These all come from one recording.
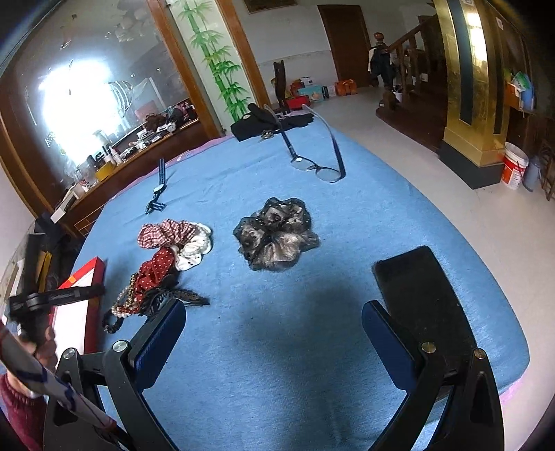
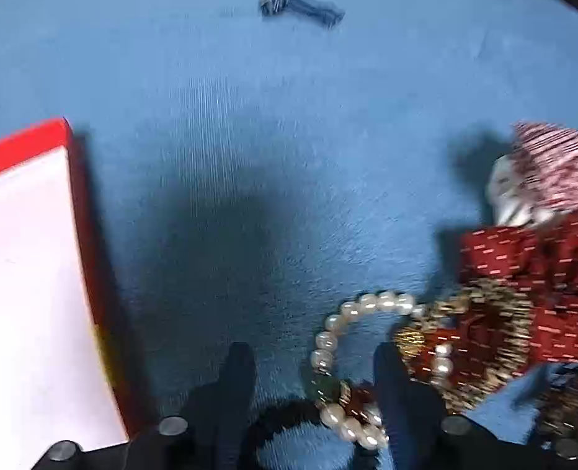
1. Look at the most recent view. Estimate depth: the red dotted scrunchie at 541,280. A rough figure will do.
Looks like 15 cm.
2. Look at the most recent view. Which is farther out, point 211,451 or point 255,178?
I think point 255,178.
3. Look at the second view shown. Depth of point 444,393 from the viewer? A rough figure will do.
Roughly 14 cm from the viewpoint.
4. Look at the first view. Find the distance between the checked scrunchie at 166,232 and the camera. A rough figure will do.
That's 28 cm.
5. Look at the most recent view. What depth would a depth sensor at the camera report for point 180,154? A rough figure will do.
That's 20 cm.
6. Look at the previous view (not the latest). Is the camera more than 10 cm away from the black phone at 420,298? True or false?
true
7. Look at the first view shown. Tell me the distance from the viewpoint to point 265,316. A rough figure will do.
Roughly 22 cm from the viewpoint.
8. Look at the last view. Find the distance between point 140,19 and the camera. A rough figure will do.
The camera is 26 cm from point 140,19.
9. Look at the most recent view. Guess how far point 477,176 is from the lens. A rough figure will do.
Its depth is about 21 cm.
